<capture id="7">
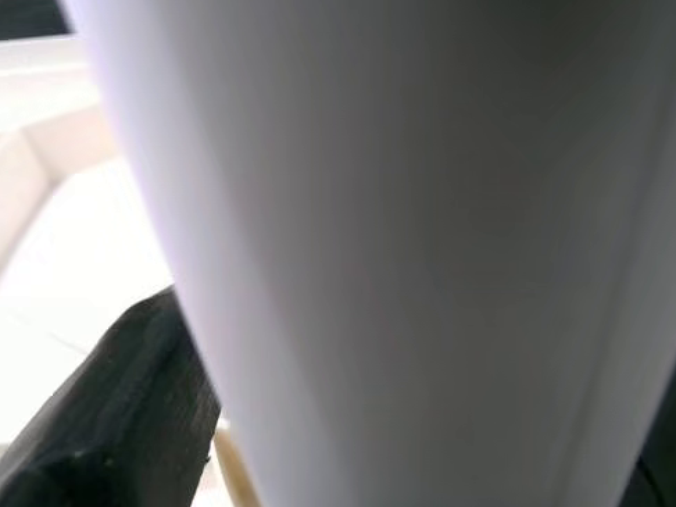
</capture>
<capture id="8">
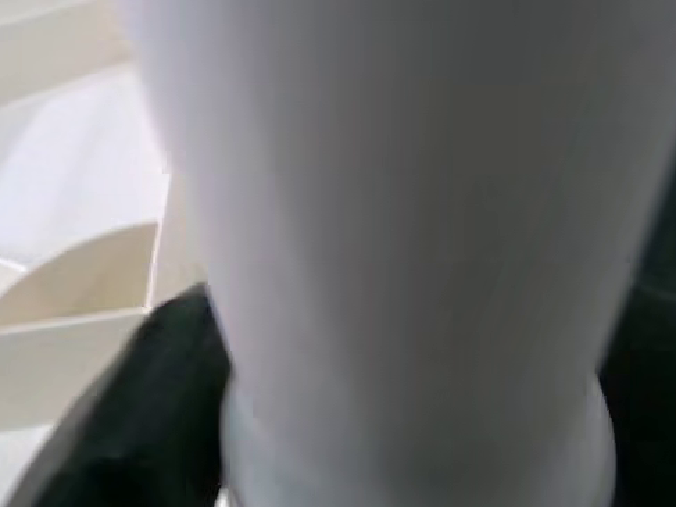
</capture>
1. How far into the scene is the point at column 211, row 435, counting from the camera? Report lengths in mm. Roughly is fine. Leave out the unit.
63
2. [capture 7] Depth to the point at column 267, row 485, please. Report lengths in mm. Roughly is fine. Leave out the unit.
70
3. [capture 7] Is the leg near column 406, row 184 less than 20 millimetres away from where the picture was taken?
no
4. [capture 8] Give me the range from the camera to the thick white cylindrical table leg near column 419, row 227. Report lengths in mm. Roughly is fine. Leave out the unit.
47
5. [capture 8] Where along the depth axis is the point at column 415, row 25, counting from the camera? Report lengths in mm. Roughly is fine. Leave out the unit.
39
